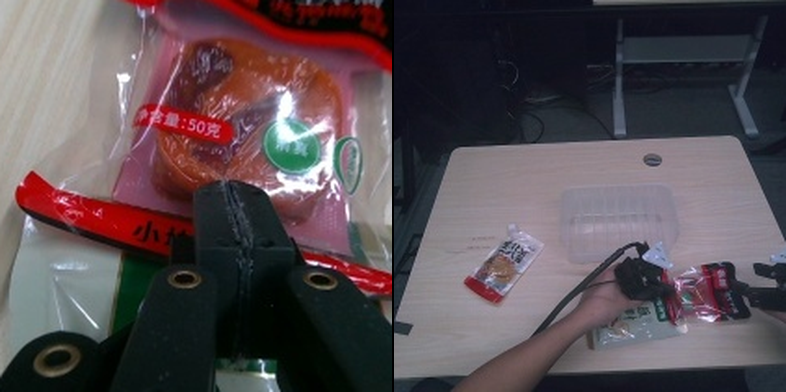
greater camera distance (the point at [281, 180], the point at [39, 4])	the point at [39, 4]
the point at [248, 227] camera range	79 mm
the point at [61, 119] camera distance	135 mm
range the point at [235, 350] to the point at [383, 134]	110 mm
